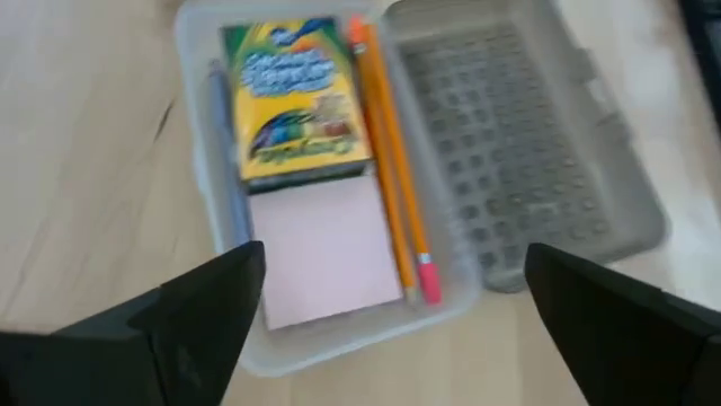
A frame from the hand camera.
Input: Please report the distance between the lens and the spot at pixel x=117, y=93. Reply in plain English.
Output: Looking through the camera, the spot at pixel x=117, y=93 is about 0.223 meters away.
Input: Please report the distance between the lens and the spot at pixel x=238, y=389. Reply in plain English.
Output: Looking through the camera, the spot at pixel x=238, y=389 is about 0.186 meters away.
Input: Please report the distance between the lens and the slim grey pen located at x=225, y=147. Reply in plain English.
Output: Looking through the camera, the slim grey pen located at x=225, y=147 is about 0.214 meters away.
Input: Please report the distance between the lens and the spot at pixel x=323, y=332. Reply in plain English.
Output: Looking through the camera, the spot at pixel x=323, y=332 is about 0.205 meters away.
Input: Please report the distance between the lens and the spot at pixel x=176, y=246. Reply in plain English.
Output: Looking through the camera, the spot at pixel x=176, y=246 is about 0.202 meters away.
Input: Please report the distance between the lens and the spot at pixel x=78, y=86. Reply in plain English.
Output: Looking through the camera, the spot at pixel x=78, y=86 is about 0.218 meters away.
